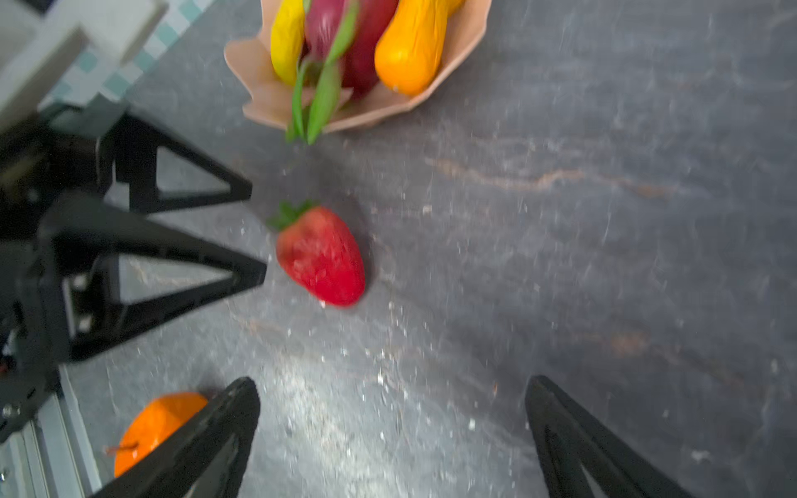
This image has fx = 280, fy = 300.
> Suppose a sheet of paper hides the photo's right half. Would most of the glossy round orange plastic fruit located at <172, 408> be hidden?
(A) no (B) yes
(A)
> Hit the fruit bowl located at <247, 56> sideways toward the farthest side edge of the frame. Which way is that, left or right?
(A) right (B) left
(A)
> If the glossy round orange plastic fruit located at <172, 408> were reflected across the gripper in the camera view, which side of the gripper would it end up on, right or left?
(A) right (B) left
(A)
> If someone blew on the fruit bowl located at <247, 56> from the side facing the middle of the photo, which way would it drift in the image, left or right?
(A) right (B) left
(B)
